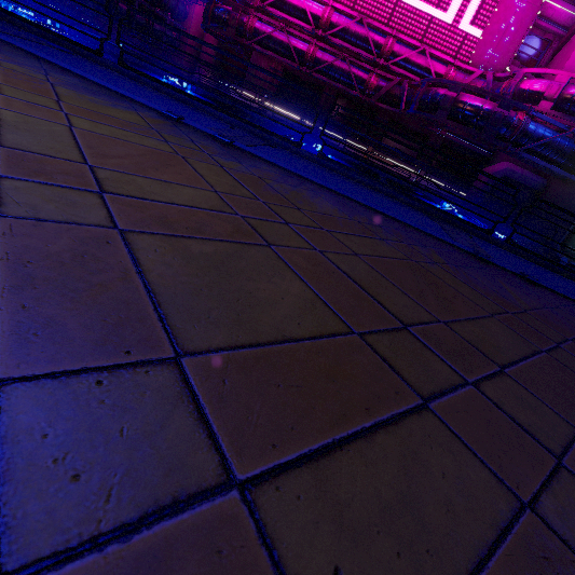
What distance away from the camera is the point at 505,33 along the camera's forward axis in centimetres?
2392

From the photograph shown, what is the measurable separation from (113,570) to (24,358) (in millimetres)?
567

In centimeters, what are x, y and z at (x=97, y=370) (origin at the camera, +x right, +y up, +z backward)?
(-51, -23, -98)

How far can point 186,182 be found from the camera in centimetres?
272

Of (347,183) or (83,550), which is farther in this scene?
(347,183)

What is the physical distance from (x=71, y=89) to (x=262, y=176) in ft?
7.94

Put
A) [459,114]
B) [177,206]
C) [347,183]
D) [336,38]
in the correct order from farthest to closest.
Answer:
[336,38]
[459,114]
[347,183]
[177,206]

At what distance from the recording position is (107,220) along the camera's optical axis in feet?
5.67

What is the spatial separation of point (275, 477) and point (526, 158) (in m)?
23.1

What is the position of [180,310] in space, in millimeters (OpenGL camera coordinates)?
(-400, -84, -1338)

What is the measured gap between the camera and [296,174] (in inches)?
197

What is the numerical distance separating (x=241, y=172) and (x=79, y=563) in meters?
3.62

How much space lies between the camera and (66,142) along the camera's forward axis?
246cm

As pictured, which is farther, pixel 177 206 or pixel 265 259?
pixel 177 206

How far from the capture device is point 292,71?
29278mm

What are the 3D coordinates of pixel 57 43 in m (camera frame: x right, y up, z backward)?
(-5.42, 5.80, -8.44)

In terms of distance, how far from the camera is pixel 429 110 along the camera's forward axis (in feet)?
69.0

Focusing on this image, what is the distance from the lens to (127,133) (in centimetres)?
335

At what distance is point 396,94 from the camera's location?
24903 mm

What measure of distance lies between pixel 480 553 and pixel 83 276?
1514 mm

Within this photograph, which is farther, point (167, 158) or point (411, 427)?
point (167, 158)

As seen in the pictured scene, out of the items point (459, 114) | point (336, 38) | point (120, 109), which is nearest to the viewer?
point (120, 109)

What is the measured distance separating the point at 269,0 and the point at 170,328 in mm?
31503
